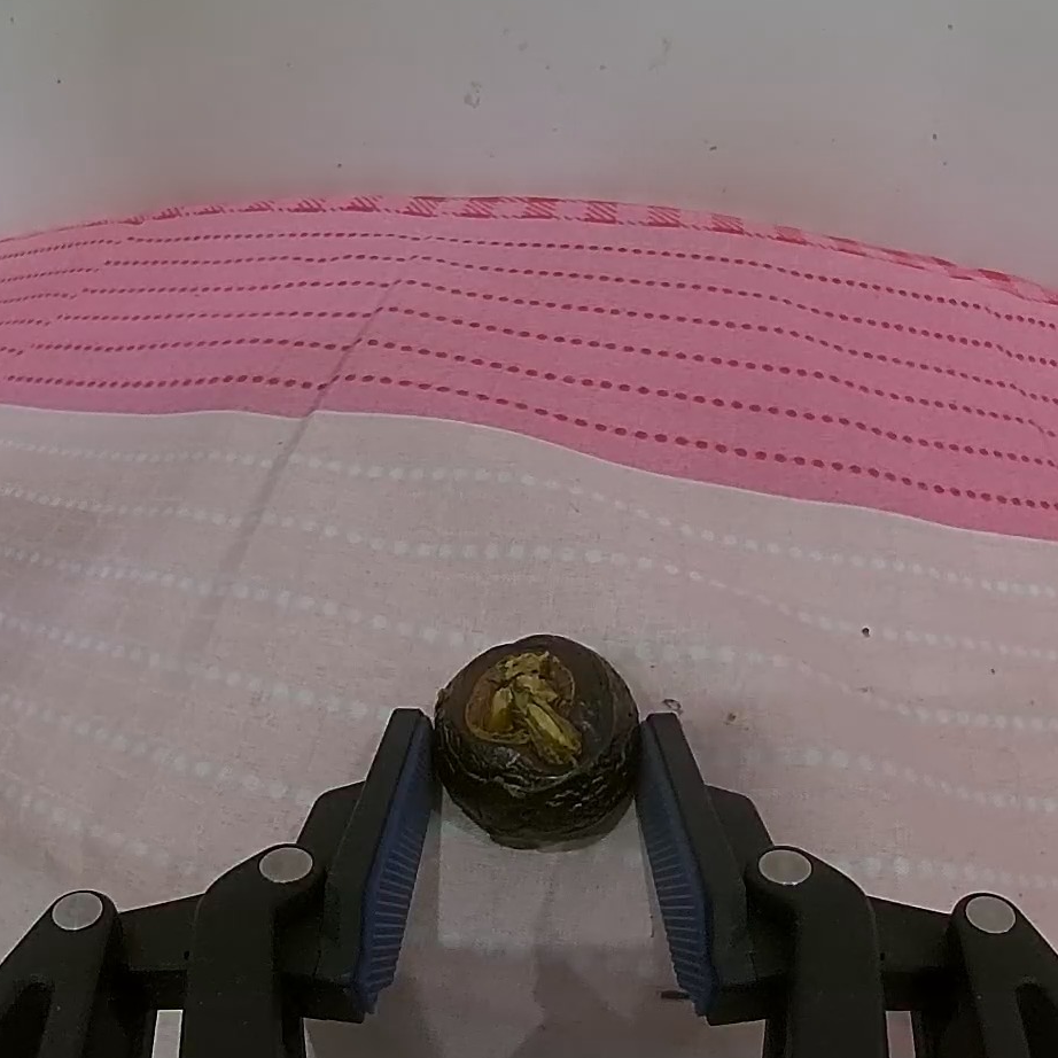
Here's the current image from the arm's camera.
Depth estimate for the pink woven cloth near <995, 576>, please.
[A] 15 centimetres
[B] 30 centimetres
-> A
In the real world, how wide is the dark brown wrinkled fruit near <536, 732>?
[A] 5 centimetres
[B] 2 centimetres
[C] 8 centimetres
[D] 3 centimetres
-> D
